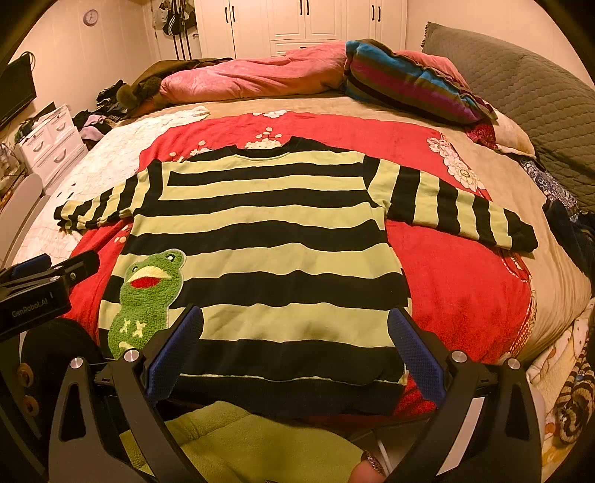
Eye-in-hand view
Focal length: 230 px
Q1. If I'm looking through this camera, how far away is the point at [294, 411] (meters)?
A1. 0.179

Q2. Farther one, the point at [349, 260] or the point at [134, 164]?
A2. point at [134, 164]

Q3. Which has the larger depth value, the point at [102, 214] or the point at [213, 290]?
A3. point at [102, 214]

Q4. From where this photo was taken, how far away is the point at [293, 173] (meters)?
A4. 0.401

